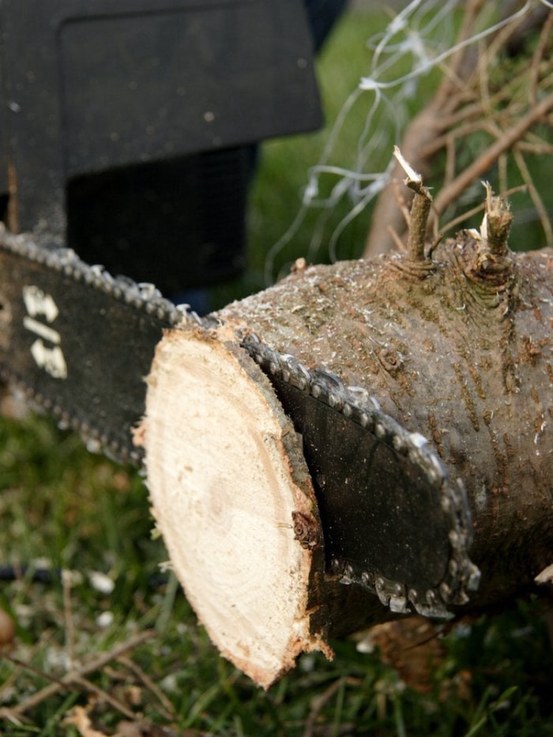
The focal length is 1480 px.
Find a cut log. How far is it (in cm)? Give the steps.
Pixel: (231, 500)
Endpoints: (189, 332), (272, 680)
Span in pixels = sqrt((272 - 189)**2 + (680 - 332)**2) = 358 px
Real span ~ 16.0 cm
Distance = focal length * real span / span in pixels = 1480 * 16.0 / 358 = 66.1 cm
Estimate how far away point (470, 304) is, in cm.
64.5
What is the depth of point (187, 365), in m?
0.66
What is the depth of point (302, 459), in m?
0.62
